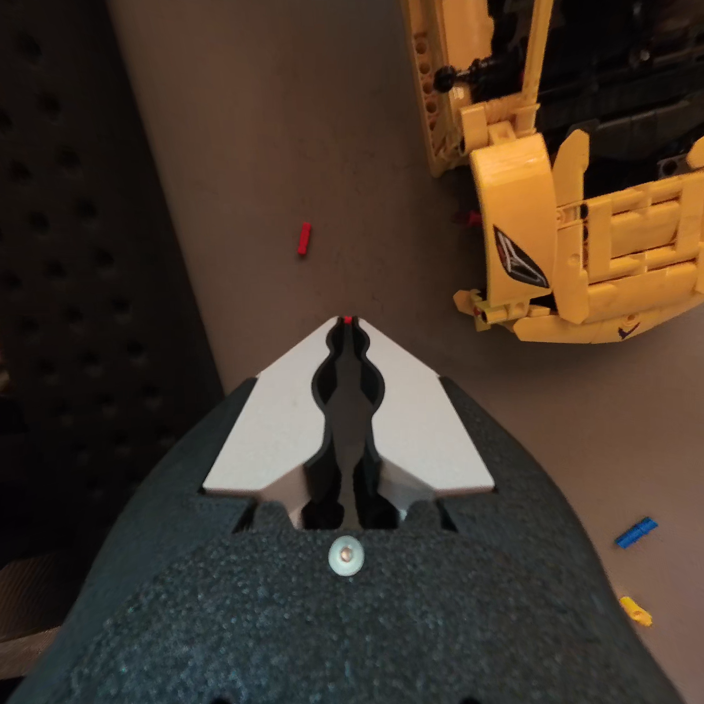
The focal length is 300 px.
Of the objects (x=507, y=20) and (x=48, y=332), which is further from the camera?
(x=48, y=332)

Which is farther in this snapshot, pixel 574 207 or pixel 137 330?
pixel 137 330

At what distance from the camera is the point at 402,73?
140mm

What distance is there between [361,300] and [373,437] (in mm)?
96

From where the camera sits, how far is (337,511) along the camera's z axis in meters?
0.18

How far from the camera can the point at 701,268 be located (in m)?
0.11

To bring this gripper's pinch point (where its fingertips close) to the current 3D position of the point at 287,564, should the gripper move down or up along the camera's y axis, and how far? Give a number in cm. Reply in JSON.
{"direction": "down", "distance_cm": 5.0}

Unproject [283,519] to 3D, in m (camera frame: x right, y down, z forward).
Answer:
(-0.013, 0.033, 0.058)

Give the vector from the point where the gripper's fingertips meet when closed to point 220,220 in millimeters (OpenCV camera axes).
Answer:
(-67, -53, 0)

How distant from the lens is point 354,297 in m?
0.16

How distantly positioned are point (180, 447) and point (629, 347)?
20.9 cm

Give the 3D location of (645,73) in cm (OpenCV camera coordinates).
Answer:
(10.0, -9.5, 10.1)

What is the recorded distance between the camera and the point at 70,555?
0.17m

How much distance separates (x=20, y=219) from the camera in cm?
13.5

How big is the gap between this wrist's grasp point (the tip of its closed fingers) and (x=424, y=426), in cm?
8.4

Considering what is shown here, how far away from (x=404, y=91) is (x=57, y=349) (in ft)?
0.69

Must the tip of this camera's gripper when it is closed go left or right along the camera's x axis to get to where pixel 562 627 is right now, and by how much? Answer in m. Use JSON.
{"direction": "right", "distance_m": 0.031}

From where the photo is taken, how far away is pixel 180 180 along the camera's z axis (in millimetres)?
149

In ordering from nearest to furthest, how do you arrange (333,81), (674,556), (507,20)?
(507,20), (333,81), (674,556)

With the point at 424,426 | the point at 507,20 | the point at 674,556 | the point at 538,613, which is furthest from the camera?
the point at 674,556

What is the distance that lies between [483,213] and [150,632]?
0.13m

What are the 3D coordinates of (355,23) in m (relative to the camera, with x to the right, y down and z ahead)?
(0.002, -0.152, 0.137)

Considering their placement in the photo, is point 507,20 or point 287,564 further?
point 507,20

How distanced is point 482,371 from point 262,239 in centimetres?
13.7

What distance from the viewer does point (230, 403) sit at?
0.282ft

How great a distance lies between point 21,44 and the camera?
0.12 m

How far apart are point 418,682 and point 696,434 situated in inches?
8.69
